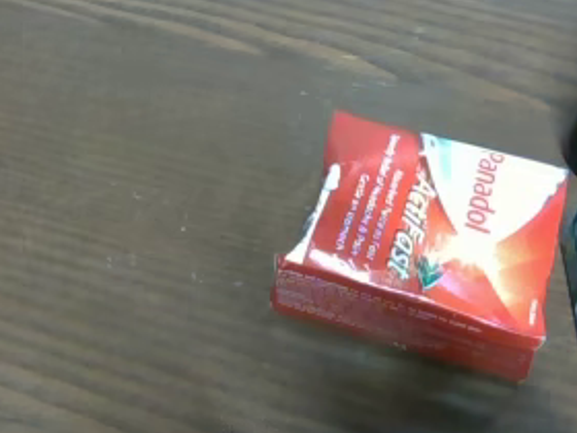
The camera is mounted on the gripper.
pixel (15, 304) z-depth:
23.1 centimeters
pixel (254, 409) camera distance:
20.6 centimeters
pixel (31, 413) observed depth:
20.7 centimeters
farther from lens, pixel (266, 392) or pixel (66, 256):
Pixel (66, 256)
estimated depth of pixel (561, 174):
22.1 centimeters
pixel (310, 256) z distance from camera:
20.4 centimeters
